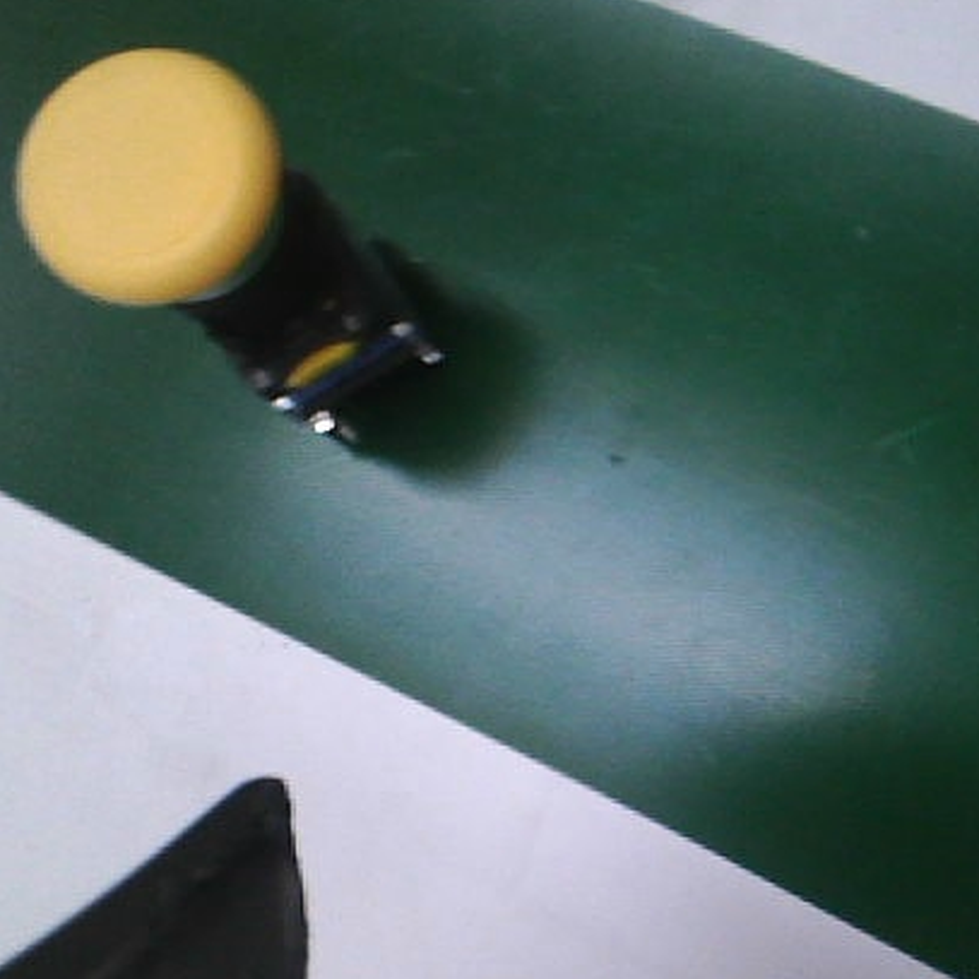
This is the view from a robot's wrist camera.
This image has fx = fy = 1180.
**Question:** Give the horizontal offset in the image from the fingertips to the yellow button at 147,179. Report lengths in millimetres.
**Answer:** For the yellow button at 147,179: 70 millimetres to the left.

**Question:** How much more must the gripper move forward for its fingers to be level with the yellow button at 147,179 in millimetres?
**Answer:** Close to 68 millimetres.

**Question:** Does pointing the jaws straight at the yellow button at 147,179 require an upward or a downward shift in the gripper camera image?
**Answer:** I'd say up.

